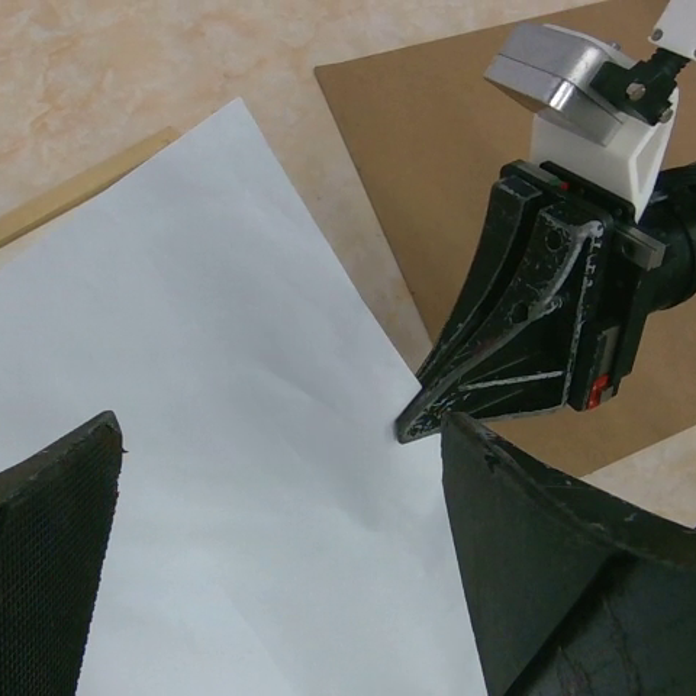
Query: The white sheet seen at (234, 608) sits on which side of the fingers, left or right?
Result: Left
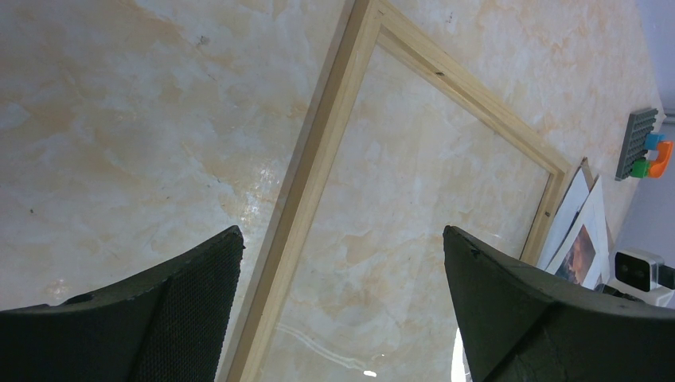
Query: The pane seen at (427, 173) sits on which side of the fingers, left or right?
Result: Right
